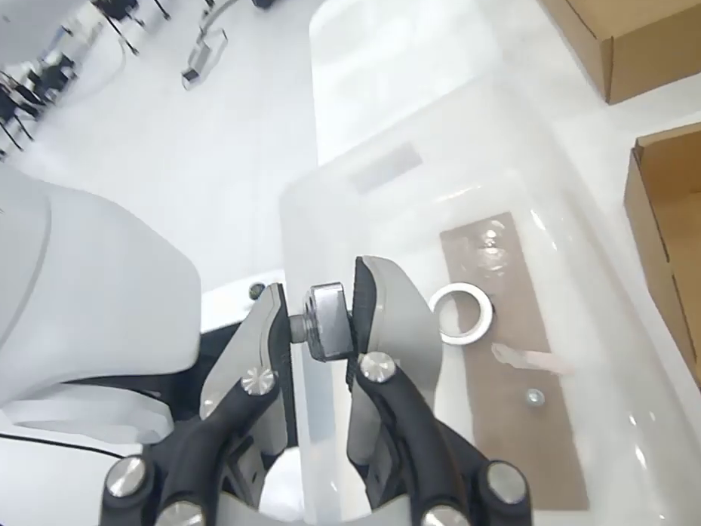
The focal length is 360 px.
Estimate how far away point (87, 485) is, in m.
1.399
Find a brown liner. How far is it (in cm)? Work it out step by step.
Pixel: (523, 388)
Endpoints: (468, 223), (543, 509)
Size in the image = sqrt((543 - 468)**2 + (509 - 223)**2) = 296 px
Real size ~ 21.5 cm
Depth = focal length * real size / size in the image = 360 * 21.5 / 296 = 26.1 cm
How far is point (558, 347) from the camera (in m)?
0.250
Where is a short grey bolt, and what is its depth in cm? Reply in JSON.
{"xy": [323, 332], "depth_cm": 11.7}
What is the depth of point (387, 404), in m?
0.081
